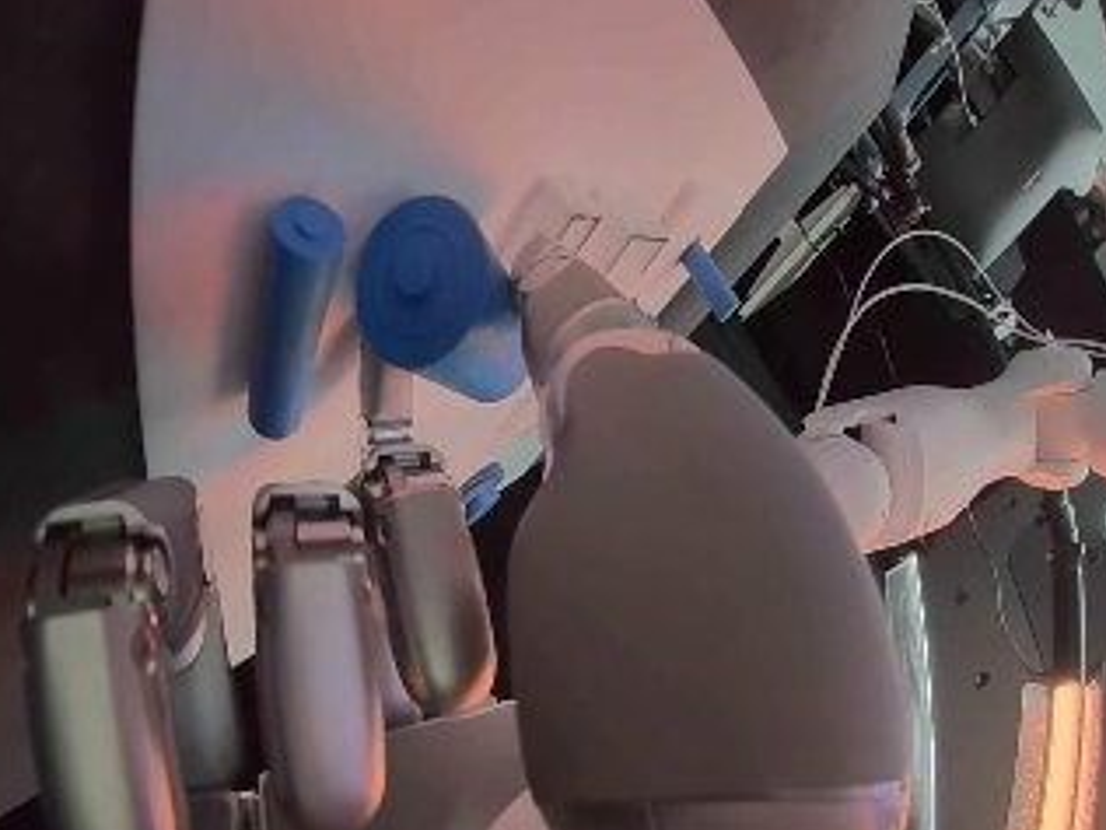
**The short blue cylinder located at (x=302, y=236): how long, in inches? No need to be exact.**
Roughly 2 inches

